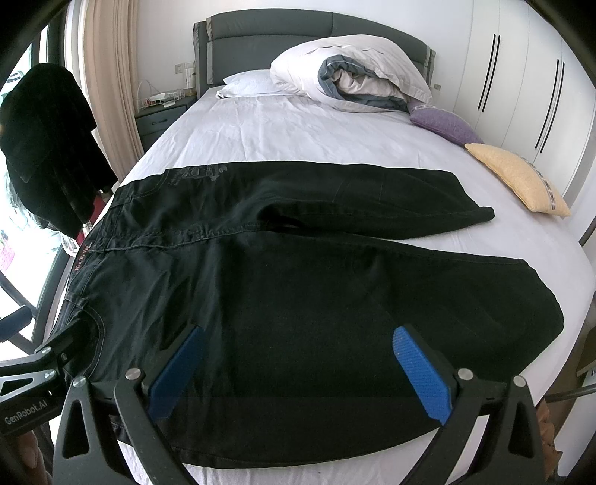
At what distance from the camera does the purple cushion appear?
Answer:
Somewhere near 724 millimeters.
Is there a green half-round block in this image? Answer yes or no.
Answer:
no
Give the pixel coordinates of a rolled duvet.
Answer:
358,75
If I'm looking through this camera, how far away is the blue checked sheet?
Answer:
This image doesn't seem to have a blue checked sheet in it.
